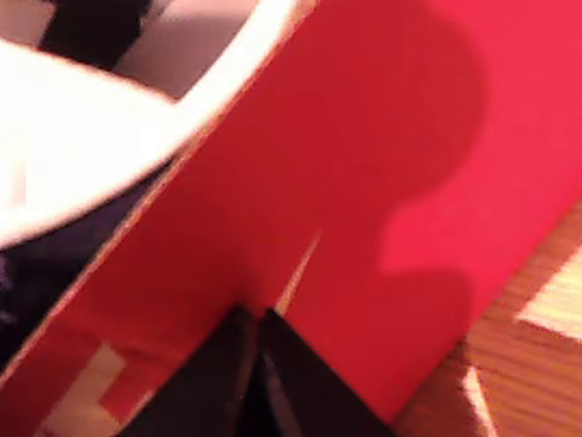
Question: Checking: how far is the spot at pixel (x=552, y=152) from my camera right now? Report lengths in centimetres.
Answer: It's 15.6 cm away.

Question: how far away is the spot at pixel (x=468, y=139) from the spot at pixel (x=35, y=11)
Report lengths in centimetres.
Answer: roughly 7.3 cm

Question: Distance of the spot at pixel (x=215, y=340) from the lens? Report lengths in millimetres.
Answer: It's about 119 mm away.

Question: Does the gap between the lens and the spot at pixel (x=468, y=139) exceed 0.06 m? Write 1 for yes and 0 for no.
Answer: 1

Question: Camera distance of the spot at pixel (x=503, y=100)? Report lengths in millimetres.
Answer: Estimated at 139 mm.

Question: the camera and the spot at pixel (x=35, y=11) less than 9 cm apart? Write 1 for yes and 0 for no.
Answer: 0

